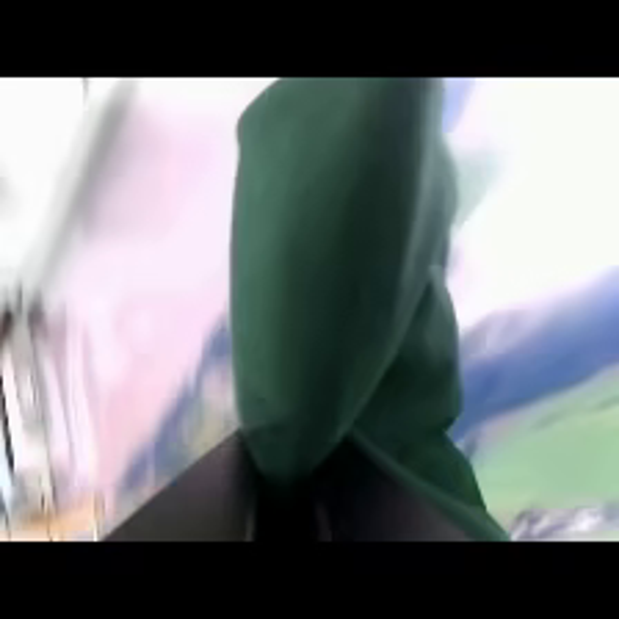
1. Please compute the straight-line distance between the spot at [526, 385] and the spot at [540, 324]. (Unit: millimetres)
About 33 millimetres
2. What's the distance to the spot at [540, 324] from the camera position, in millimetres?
About 330 millimetres
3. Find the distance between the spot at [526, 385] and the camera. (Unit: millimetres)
About 338 millimetres
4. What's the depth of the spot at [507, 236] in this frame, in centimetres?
About 34 centimetres
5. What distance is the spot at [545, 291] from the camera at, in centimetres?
About 33 centimetres
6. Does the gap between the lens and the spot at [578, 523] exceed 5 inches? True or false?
True
